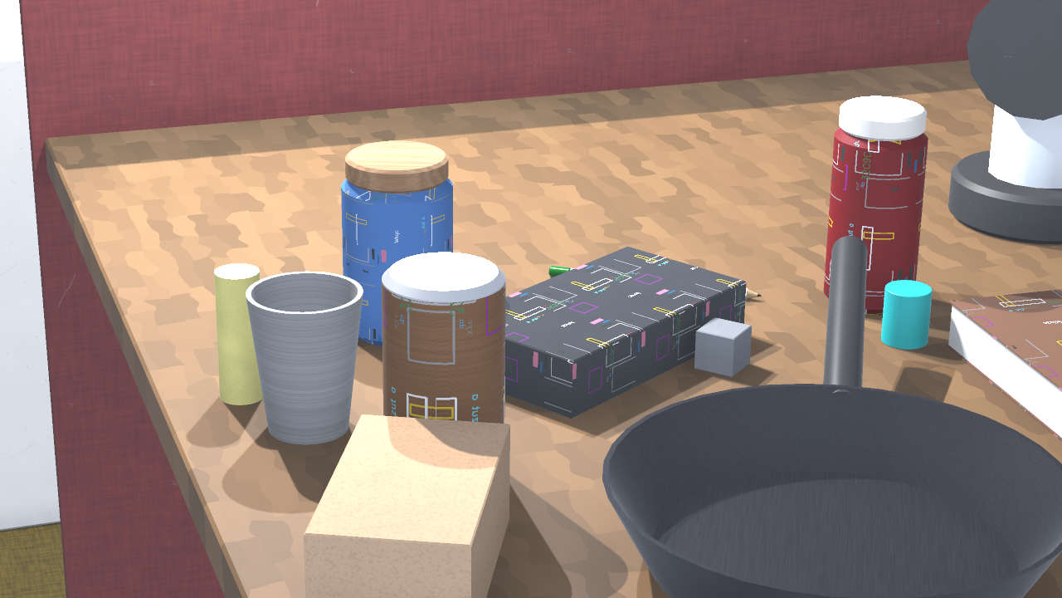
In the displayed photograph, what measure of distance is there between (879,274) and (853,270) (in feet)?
0.337

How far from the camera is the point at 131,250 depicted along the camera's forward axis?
1480 mm

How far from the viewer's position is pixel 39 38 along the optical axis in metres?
1.694

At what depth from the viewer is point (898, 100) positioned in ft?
4.497

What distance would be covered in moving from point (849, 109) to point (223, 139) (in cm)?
59.4

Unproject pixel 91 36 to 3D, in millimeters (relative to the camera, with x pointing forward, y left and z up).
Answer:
(1708, 360, 214)

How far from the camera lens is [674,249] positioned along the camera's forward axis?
1.496 metres

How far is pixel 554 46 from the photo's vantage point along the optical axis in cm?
184.6

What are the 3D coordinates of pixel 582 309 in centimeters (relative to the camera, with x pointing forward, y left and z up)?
(128.7, -3.2, -0.6)

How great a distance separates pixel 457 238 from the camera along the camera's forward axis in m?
1.511

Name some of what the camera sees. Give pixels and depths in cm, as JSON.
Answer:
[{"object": "can", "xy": [444, 338], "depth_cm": 108.6}]

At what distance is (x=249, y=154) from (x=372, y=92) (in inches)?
6.22

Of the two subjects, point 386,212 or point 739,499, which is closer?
point 739,499

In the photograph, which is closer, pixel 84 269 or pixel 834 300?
pixel 834 300

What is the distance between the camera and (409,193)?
128.4cm

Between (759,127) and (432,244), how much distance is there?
555mm

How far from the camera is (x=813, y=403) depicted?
1.162 m
